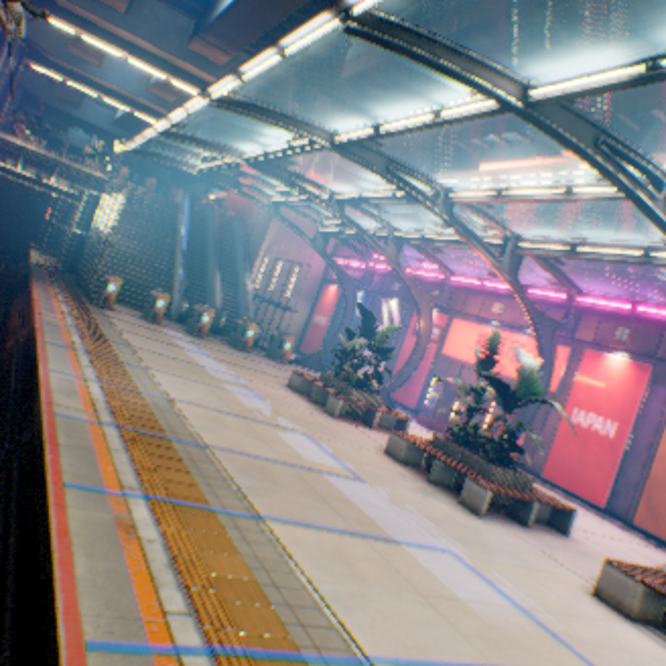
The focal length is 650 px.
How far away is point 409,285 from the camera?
25792 mm

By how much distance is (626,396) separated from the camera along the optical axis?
61.0ft

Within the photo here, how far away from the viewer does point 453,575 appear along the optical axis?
872 centimetres

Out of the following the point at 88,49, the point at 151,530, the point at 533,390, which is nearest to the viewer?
the point at 151,530

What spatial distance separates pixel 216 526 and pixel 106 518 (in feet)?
4.17

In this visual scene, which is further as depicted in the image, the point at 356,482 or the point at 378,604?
the point at 356,482

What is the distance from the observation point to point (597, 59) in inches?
909

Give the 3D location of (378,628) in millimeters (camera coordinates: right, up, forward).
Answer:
(460, -2853, 6382)

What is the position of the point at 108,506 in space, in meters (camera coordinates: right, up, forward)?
(-2.38, -1.85, 7.19)

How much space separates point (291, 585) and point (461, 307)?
21352 millimetres

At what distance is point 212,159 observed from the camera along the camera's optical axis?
72.1m

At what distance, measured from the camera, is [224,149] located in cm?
2204

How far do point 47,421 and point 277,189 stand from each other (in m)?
31.6

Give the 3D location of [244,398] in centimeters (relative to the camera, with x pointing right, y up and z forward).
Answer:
(-221, -166, 1686)

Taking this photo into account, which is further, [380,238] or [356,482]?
[380,238]

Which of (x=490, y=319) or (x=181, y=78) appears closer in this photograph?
(x=490, y=319)

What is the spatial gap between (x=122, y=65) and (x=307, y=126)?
122ft

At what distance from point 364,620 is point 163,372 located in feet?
36.6

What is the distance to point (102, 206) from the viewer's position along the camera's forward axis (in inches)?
1411

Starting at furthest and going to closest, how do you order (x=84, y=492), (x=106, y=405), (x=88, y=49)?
(x=88, y=49) → (x=106, y=405) → (x=84, y=492)

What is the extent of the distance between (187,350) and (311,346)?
16.0m

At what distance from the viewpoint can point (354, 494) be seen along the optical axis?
1115 cm

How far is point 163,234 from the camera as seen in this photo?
3721 cm
